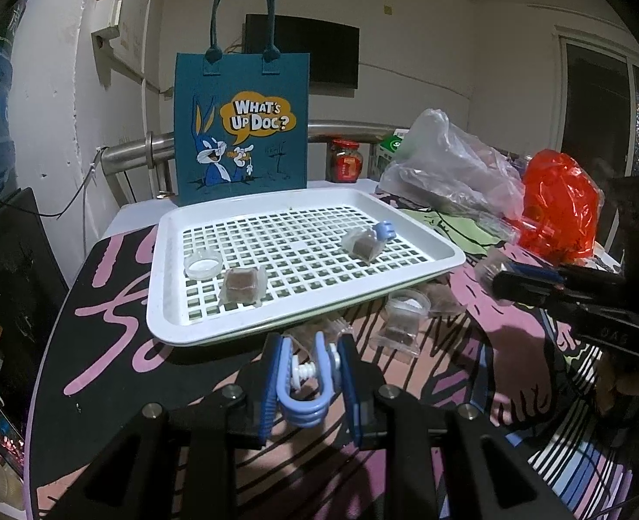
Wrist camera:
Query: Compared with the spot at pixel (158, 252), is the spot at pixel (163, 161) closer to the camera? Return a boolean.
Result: false
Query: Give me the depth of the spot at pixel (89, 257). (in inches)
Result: 11.0
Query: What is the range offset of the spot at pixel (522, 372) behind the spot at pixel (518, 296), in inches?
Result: 1.2
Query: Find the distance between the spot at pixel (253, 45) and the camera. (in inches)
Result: 45.2
